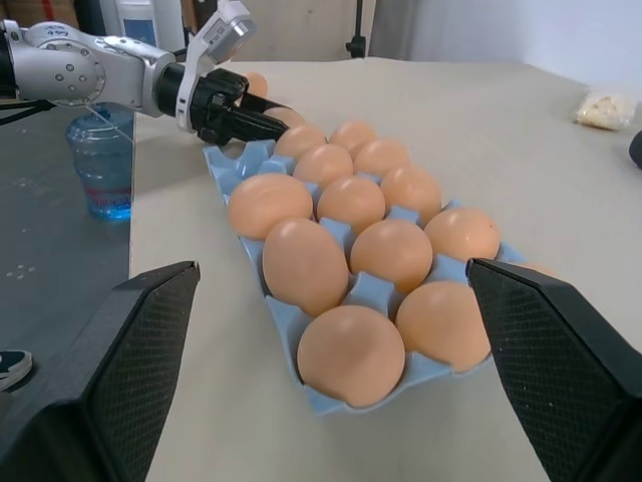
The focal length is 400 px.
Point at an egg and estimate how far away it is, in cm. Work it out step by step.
Pixel: (351, 355)
Opposite edges: (305, 330), (399, 377)
Span in pixels = sqrt((399 - 305)^2 + (377 - 330)^2) = 105 px
Real span ≈ 4.2 cm
Distance = focal length * real span / span in pixels = 400 * 4.2 / 105 = 16.0 cm
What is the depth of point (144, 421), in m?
0.070
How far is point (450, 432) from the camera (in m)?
0.171
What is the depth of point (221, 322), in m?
0.215
